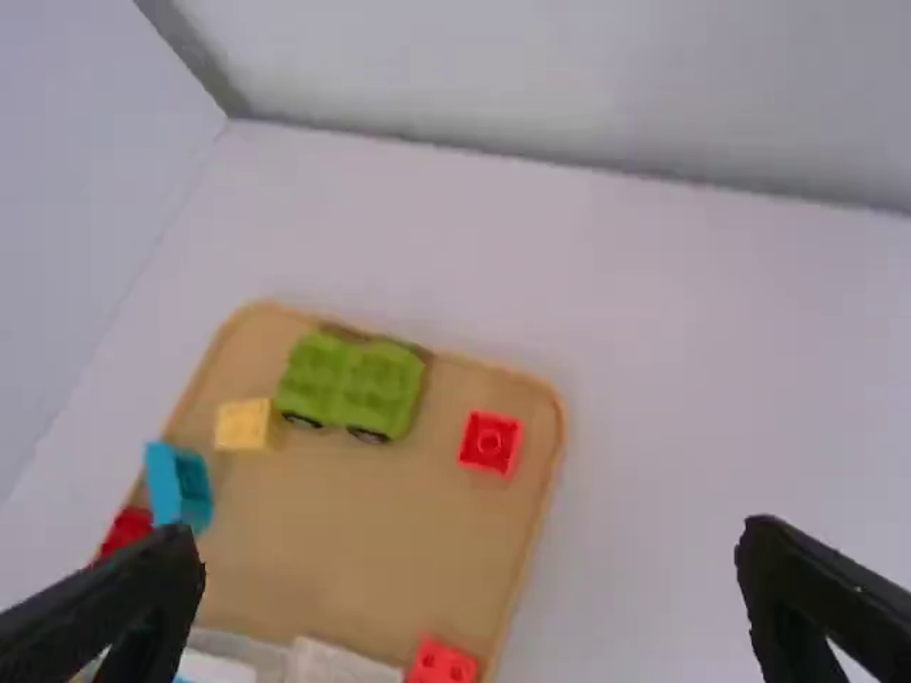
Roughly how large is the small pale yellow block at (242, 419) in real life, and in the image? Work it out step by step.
Real size: about 3.5 cm
Edge pixels: (242, 400), (242, 451)
Size in pixels = 451 - 400 = 51 px
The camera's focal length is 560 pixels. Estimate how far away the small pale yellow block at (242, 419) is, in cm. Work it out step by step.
Distance from the camera = focal length * real size / size in pixels = 560 * 3.5 / 51 = 38.4 cm
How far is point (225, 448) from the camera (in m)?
0.369
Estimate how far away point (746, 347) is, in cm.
33.6
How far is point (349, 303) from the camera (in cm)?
41.6
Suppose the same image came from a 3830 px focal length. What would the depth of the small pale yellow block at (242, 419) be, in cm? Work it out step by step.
Distance from the camera = focal length * real size / size in pixels = 3830 * 3.5 / 51 = 262.8 cm
